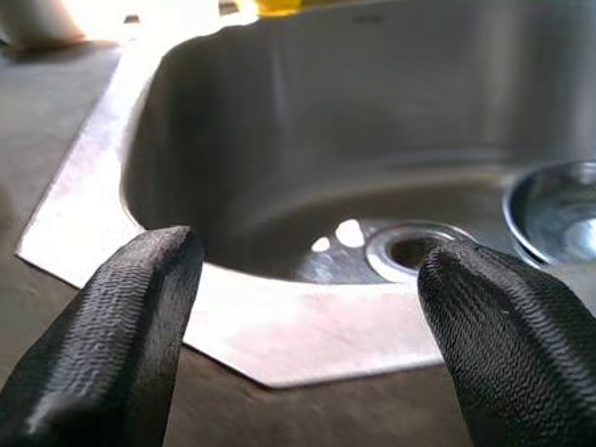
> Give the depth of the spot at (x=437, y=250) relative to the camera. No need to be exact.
105 mm
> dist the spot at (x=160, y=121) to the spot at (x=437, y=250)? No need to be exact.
287 mm
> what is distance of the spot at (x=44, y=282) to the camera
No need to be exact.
152 mm
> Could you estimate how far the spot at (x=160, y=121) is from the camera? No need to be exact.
355 mm
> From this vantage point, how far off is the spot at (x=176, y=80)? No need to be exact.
418 mm
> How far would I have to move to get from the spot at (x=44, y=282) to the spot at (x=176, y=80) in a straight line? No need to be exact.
297 mm
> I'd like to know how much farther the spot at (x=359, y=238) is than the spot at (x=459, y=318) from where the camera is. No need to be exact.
444 mm
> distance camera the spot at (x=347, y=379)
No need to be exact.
111 mm
